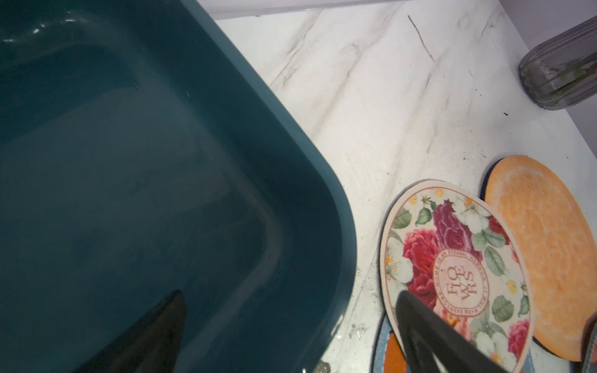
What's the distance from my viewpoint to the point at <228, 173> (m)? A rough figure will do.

About 0.15 metres

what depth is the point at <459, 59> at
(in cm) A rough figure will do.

About 29 centimetres

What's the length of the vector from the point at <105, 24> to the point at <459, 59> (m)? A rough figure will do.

About 0.40 metres

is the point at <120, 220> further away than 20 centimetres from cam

No

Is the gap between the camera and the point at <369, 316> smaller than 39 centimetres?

Yes

